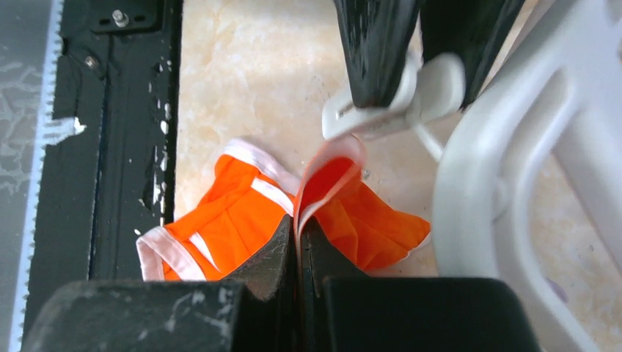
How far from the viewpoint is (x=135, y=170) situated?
0.280m

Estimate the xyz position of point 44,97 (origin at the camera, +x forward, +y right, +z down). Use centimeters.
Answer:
(29.7, -25.3, -7.6)

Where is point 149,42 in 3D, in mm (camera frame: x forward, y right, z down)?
(303, -156, -131)

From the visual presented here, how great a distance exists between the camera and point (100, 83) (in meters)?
0.295

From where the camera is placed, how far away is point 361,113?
86 millimetres

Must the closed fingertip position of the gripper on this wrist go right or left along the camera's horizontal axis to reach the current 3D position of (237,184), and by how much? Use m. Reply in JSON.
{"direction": "left", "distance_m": 0.055}

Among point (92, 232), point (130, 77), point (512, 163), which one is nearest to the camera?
point (512, 163)

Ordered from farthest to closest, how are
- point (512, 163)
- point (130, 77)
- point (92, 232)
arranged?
point (130, 77), point (92, 232), point (512, 163)

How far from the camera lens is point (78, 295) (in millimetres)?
33

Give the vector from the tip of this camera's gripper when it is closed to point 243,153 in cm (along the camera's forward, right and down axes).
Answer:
(10.6, -5.1, -4.0)

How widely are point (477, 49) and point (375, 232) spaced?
157mm

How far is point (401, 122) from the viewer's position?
0.084 metres

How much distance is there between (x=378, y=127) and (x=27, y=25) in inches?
15.86

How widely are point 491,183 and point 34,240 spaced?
1.148ft

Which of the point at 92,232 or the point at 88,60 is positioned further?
the point at 88,60

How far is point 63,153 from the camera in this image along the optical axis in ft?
0.934

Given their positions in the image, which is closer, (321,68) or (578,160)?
(578,160)

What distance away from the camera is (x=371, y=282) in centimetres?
3.4

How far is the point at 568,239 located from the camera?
23.9cm

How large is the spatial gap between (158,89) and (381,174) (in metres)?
0.218

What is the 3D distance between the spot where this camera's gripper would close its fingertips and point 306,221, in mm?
21

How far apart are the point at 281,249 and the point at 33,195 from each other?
0.299 metres

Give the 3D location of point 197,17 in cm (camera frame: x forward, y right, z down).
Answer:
(30.6, -11.1, -15.6)

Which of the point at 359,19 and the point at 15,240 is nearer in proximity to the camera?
the point at 359,19

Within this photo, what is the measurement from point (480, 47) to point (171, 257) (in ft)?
0.809

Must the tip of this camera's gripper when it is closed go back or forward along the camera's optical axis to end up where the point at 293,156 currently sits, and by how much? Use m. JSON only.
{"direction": "forward", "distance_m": 0.122}

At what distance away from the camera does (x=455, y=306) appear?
0.033 meters
